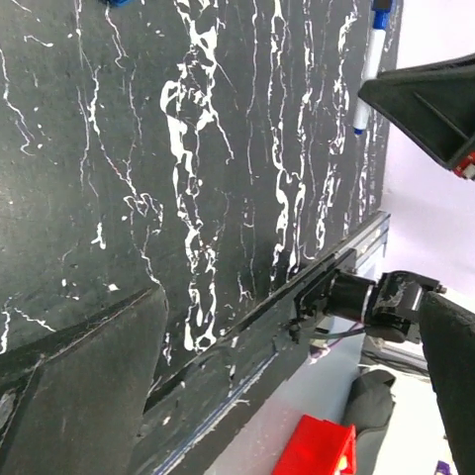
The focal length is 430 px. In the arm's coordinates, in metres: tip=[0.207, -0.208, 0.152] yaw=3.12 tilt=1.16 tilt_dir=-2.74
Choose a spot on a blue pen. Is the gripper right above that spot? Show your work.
Blue pen: at (368, 73)
Spot straight below the gripper: (29, 221)
Error right in the image ≈ 0.191 m
Error up in the image ≈ 0.051 m
Image right, in the arm's axes = (cos(yaw), sin(yaw)) = (cos(3.12), sin(3.12)) = (-1.000, 0.022)
Image up, in the arm's axes = (-sin(yaw), cos(yaw)) = (-0.022, -1.000)
Move = error right * image right + error up * image up = 0.191 * (-1.000, 0.022) + 0.051 * (-0.022, -1.000) = (-0.192, -0.047) m
Target = tip + move = (0.207, -0.208) + (-0.192, -0.047) = (0.015, -0.255) m
Length of the move = sqrt((-0.192)^2 + (-0.047)^2) = 0.198 m
Lined up (within 0.02 m)? 0.198 >= 0.02, so no
